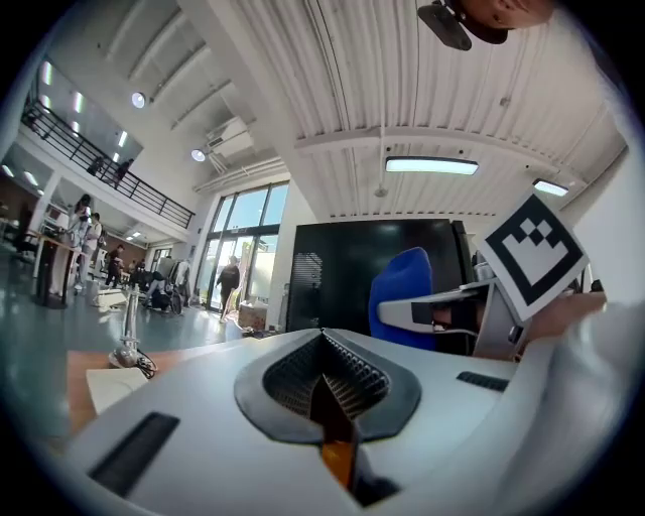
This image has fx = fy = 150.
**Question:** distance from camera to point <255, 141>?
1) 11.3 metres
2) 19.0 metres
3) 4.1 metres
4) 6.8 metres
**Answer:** 3

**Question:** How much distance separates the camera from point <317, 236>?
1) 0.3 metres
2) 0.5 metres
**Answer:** 1

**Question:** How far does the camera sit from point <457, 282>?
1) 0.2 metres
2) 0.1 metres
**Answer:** 1

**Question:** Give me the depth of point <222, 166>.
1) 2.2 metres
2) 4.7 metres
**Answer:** 2

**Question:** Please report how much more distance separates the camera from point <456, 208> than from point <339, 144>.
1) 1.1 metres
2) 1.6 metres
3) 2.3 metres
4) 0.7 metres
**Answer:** 1

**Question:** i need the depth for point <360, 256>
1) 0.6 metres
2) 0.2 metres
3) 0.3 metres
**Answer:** 3

